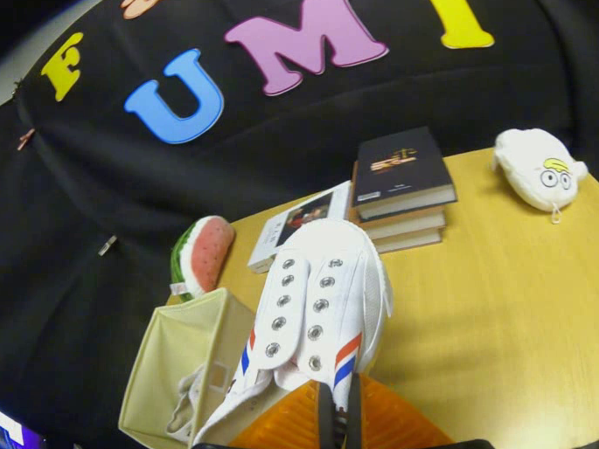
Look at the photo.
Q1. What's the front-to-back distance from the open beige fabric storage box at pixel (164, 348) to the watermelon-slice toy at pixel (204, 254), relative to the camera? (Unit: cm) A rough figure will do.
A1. I'd say 29 cm.

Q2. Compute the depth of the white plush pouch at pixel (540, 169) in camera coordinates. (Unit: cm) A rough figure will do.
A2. Approximately 34 cm.

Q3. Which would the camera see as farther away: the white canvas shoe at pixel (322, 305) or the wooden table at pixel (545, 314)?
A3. The farther one is the wooden table.

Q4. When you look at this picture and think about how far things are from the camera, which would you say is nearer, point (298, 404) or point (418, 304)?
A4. Point (298, 404).

